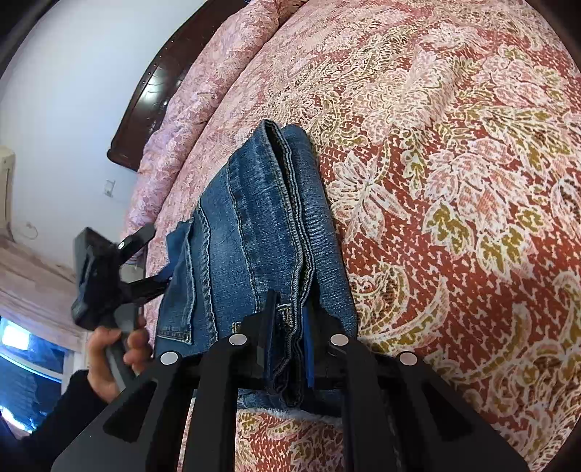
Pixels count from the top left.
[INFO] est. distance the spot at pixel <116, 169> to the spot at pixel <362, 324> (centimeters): 211
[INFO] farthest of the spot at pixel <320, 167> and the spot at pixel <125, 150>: spot at pixel <125, 150>
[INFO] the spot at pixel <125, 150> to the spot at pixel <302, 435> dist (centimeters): 203
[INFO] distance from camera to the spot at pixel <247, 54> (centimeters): 54
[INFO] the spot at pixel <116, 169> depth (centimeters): 142
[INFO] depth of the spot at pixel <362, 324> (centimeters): 10
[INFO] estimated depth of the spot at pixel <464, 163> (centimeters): 8
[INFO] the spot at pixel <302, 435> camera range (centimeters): 10
